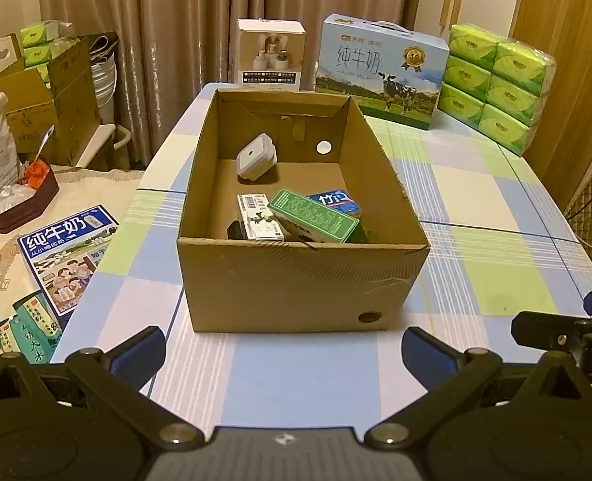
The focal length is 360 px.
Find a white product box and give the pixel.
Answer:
(271, 56)

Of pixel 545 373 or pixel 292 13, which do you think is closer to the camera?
pixel 545 373

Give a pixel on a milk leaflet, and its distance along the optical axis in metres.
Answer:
[67, 254], 0.615 metres

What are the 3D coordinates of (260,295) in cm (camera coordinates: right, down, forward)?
(-3.1, 4.9, 32.0)

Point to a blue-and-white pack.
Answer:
(338, 201)

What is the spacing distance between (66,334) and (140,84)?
62.05 inches

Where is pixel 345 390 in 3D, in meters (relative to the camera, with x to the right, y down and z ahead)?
(0.049, 0.147, 0.331)

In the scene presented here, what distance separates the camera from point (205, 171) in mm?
451

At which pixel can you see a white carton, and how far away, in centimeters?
(258, 218), 42.6 centimeters

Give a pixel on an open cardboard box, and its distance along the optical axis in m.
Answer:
(294, 283), 0.312 m

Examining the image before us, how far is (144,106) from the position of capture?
5.350 ft

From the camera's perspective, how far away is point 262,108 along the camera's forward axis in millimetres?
534

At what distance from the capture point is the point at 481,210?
1.889 feet

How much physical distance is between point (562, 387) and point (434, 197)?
21.80 inches

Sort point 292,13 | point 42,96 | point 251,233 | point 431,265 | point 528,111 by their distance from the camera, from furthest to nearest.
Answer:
point 292,13, point 42,96, point 528,111, point 431,265, point 251,233

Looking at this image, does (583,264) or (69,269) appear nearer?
(583,264)

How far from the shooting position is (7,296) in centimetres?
64.2

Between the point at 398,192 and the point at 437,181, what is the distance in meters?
0.305

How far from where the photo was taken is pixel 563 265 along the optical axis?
1.625 feet

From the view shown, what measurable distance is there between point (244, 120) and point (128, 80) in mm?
1336

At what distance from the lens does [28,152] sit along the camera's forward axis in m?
0.952

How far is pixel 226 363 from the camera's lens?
0.338 m

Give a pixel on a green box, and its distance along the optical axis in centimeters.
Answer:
[314, 215], 38.2 centimeters
